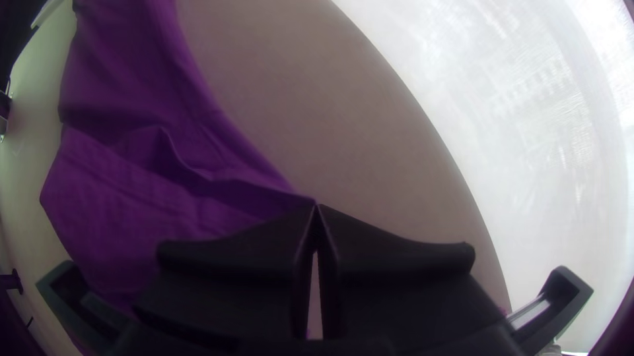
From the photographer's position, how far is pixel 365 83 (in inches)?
7.84

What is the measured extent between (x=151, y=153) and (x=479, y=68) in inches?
17.58

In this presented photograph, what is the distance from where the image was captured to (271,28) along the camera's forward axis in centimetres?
19.8

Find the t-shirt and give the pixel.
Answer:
[131,190]

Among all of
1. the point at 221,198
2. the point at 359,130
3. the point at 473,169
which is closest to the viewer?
the point at 221,198

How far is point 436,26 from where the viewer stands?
0.304m

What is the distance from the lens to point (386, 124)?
0.193m

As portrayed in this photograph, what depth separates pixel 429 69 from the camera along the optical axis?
36.7 cm

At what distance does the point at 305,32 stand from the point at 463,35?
0.268 metres

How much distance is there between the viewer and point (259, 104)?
17.8cm

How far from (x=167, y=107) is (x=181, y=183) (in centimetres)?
7.0

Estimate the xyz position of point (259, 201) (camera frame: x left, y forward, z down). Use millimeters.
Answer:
(39, 147, 34)

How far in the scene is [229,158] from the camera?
0.156 m

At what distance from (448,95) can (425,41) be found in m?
0.107

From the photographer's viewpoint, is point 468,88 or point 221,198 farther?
point 468,88

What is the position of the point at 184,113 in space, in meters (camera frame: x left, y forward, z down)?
(0.112, 0.166, -0.032)

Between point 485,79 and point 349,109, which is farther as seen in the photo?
point 485,79

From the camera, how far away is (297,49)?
0.196 m
